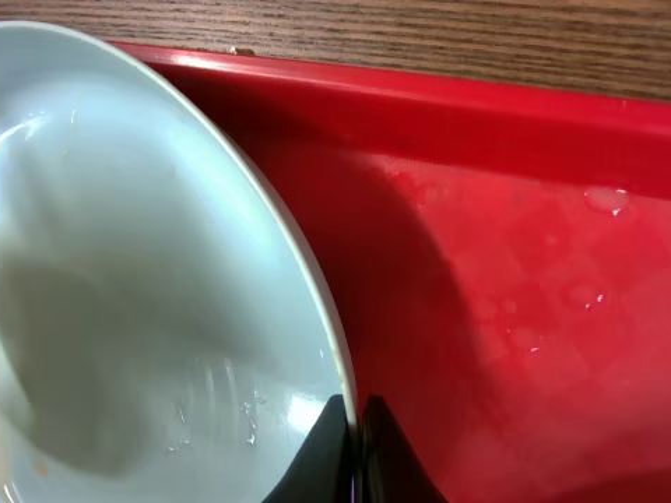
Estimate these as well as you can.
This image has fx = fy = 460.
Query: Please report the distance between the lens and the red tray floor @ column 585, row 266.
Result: Around 9.4 centimeters.
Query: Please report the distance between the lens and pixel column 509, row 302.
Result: Around 10.0 centimeters.
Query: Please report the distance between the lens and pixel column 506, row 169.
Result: Around 9.6 centimeters.
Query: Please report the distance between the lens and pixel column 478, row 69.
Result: Around 9.8 centimeters.
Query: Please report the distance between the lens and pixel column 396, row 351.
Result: Around 11.1 centimeters.
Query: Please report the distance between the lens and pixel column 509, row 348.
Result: Around 10.1 centimeters.
